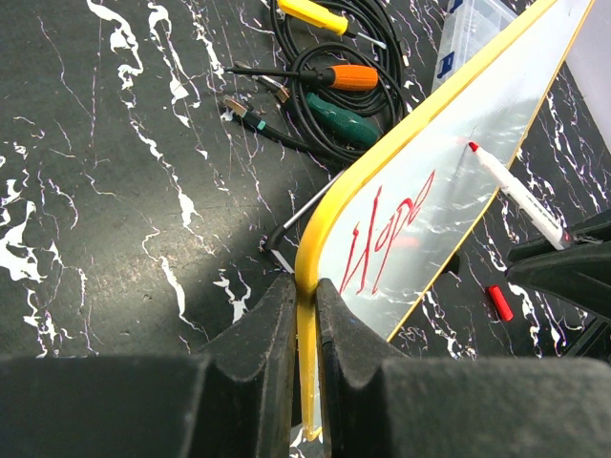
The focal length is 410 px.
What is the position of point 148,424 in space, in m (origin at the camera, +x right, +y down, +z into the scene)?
(-0.011, 0.014, 0.029)

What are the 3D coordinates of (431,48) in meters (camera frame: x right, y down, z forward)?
(0.167, -0.241, 0.546)

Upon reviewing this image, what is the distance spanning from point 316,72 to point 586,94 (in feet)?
1.914

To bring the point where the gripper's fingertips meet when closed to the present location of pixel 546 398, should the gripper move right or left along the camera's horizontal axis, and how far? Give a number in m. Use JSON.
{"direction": "right", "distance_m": 0.018}

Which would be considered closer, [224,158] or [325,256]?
[325,256]

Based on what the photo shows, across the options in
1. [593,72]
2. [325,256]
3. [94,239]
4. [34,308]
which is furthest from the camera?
[593,72]

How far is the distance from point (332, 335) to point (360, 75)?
40.3cm

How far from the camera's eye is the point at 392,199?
16.2 cm

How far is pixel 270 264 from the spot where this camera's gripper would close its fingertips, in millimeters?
224

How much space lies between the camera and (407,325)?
42.4 cm

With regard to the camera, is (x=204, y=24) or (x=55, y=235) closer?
(x=55, y=235)

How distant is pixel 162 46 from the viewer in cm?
37.3

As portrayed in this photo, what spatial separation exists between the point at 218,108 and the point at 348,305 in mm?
261

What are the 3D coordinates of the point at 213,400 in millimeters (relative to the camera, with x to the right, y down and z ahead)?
(-8, 14, 34)

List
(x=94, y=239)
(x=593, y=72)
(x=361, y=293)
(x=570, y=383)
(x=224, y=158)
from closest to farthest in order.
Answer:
(x=570, y=383) → (x=361, y=293) → (x=94, y=239) → (x=224, y=158) → (x=593, y=72)

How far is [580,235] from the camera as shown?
0.236 metres

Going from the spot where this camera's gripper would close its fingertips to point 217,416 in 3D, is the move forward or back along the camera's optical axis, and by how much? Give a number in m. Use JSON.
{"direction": "back", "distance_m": 0.113}

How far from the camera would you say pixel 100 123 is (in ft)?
1.093

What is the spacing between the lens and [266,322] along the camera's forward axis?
3.72 inches

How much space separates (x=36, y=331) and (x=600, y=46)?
88.8 centimetres

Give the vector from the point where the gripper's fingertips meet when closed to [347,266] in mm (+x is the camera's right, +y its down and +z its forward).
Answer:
(16, -5, 11)

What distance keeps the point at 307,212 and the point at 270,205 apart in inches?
1.50

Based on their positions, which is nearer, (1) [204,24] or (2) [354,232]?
(2) [354,232]

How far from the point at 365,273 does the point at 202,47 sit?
30.7 cm

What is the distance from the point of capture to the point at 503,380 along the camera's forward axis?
3.1 cm

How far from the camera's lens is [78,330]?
293 millimetres

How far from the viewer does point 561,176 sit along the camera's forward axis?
61.9 cm
